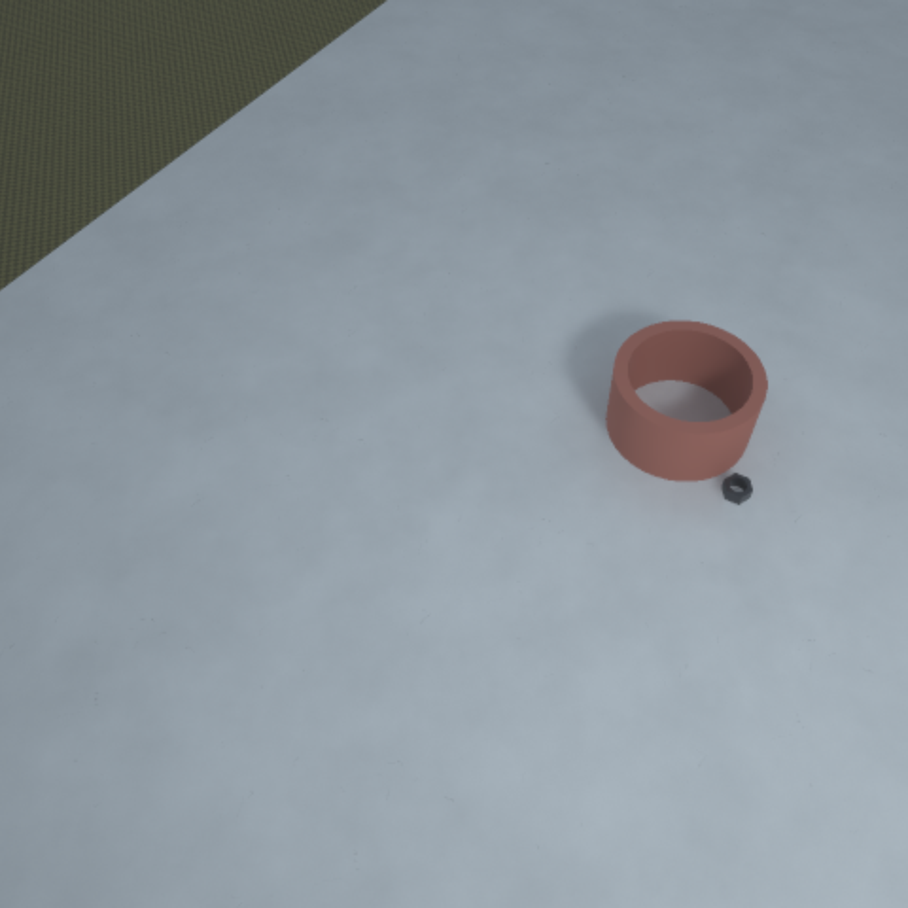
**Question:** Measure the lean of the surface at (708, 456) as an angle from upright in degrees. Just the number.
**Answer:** 0

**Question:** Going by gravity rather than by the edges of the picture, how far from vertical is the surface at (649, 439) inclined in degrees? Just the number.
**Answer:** 0

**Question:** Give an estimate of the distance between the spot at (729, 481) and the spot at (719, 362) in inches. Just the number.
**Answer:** 3.2

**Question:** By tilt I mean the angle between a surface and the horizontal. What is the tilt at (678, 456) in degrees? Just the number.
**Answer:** 90

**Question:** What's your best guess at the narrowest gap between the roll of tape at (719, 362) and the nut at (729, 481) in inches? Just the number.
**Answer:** 0.3

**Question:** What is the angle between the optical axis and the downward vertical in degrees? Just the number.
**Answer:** 37

